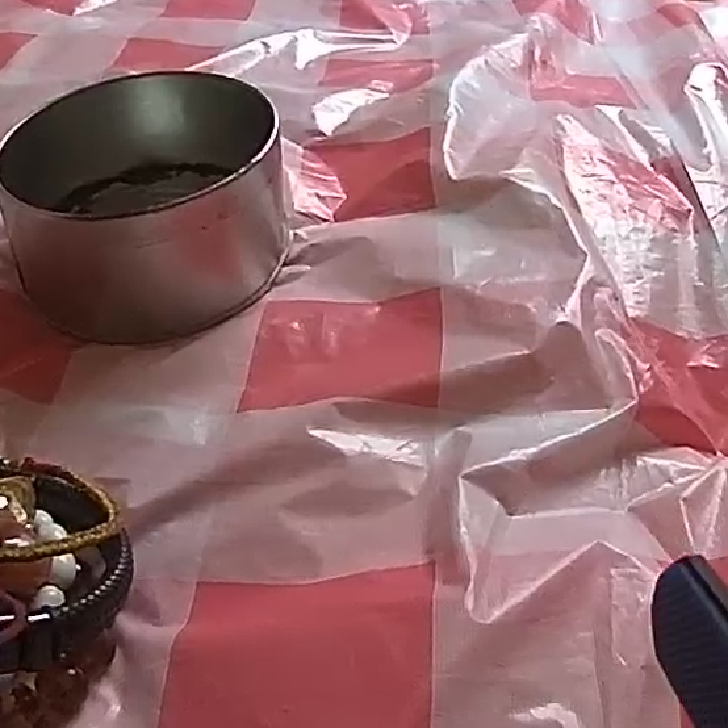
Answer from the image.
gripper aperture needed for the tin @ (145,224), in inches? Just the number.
3.6
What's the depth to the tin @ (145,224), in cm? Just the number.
22.7
